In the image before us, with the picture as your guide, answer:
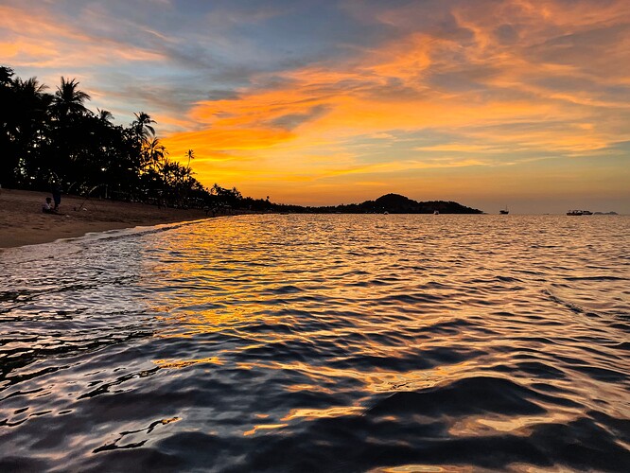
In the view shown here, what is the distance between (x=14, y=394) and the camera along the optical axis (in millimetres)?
3906

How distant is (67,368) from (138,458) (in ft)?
7.88

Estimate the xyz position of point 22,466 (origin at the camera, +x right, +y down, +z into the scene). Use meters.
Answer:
(-2.15, 1.69, 2.77)

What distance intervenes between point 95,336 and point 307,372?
346 cm

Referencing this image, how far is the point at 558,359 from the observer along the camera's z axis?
5609mm

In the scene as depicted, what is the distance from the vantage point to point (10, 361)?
4.73 m

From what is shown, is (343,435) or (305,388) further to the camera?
(305,388)

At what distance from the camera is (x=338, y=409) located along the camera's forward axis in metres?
3.87

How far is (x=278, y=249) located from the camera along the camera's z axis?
24.2 metres

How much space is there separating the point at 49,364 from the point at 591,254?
28.8 m

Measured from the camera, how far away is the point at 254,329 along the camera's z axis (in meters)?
6.73

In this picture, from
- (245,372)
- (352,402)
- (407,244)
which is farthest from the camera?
(407,244)

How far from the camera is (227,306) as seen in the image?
8383 mm

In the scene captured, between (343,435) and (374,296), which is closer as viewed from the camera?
(343,435)

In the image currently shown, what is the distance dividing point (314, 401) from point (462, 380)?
1.92 meters

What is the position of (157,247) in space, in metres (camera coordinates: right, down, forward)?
(-8.38, 0.58, 20.09)

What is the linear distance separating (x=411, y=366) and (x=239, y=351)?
2.47 meters

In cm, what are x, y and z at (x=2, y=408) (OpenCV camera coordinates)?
(-301, 165, 363)

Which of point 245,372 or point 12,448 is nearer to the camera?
point 12,448

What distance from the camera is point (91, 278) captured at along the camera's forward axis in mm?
10422

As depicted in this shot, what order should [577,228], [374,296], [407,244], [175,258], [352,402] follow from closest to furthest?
1. [352,402]
2. [374,296]
3. [175,258]
4. [407,244]
5. [577,228]

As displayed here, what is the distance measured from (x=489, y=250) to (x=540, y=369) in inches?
907

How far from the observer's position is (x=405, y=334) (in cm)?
683
